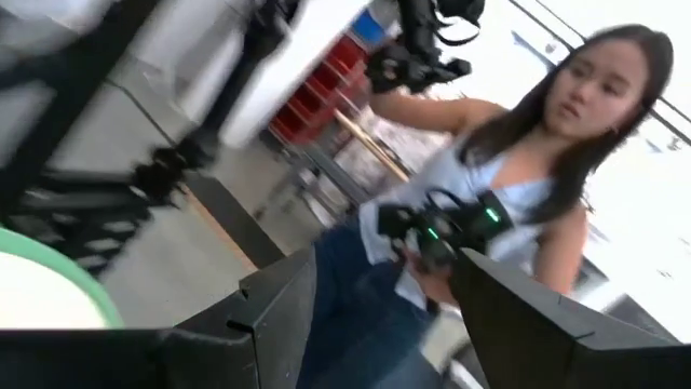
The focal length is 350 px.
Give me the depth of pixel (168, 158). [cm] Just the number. 58.3
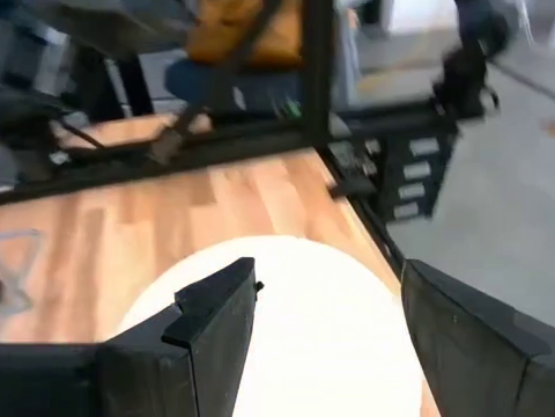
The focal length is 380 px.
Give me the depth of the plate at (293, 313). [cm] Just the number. 34.0
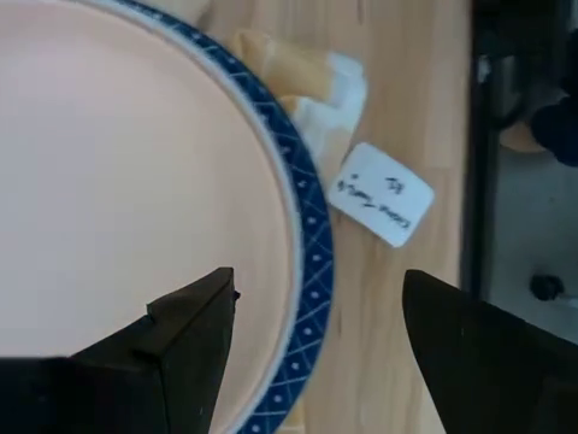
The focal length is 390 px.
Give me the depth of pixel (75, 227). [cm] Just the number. 16.1
